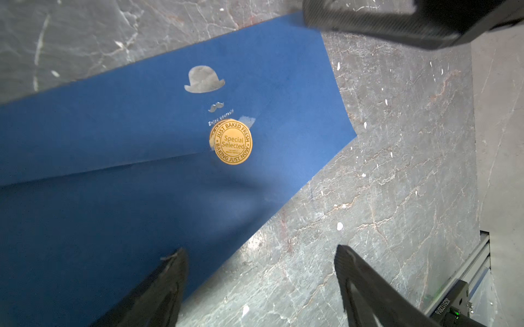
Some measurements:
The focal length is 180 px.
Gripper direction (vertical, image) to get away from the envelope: down.
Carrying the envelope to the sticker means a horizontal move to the right in the frame.
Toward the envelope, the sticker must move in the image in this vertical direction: down.
